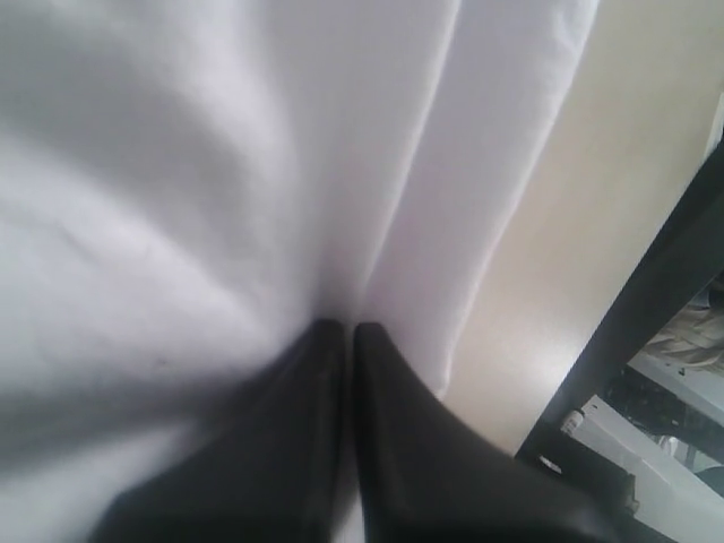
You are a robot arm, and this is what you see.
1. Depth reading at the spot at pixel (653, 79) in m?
0.237 m
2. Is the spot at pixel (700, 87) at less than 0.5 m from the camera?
Yes
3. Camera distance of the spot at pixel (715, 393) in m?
2.061 m
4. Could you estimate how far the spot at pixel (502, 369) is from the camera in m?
0.226 m
